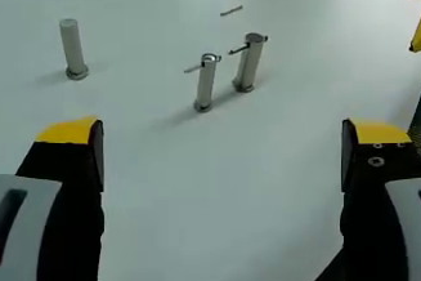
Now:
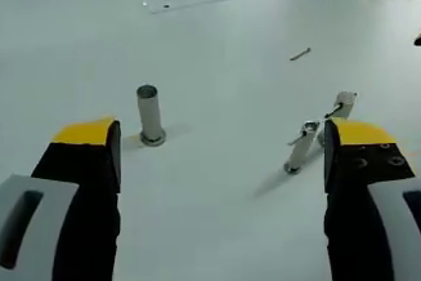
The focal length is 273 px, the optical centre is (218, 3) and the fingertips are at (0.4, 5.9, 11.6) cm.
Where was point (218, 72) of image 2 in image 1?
[148, 22]
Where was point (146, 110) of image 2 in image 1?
[68, 44]
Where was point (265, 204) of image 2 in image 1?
[171, 135]
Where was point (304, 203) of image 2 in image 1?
[212, 135]
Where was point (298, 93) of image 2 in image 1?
[220, 40]
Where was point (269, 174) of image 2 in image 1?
[179, 109]
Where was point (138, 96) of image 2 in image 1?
[60, 29]
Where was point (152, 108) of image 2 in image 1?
[74, 42]
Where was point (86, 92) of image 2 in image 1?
[29, 38]
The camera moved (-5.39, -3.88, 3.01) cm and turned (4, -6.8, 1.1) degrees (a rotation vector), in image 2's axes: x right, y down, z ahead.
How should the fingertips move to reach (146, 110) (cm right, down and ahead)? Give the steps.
Same point in image 1: (68, 44)
Lens distortion: too large to triangulate
Depth ≈ 22.4 cm
Right of the camera ≈ -6.5 cm
Down from the camera ≈ 9.5 cm
Offset = (right, down, depth) − fingertips = (-6.5, 9.5, 22.4) − (0.4, 5.9, 11.6) = (-6.9, 3.6, 10.8) cm
Between the fingers? no
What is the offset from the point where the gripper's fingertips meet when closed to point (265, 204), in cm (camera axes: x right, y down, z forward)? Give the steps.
Same point in image 1: (171, 135)
Lens distortion: too large to triangulate
Depth ≈ 18.6 cm
Right of the camera ≈ 4.1 cm
Down from the camera ≈ 17.3 cm
Offset = (right, down, depth) − fingertips = (4.1, 17.3, 18.6) − (0.4, 5.9, 11.6) = (3.7, 11.4, 7.0) cm
Between the fingers? no
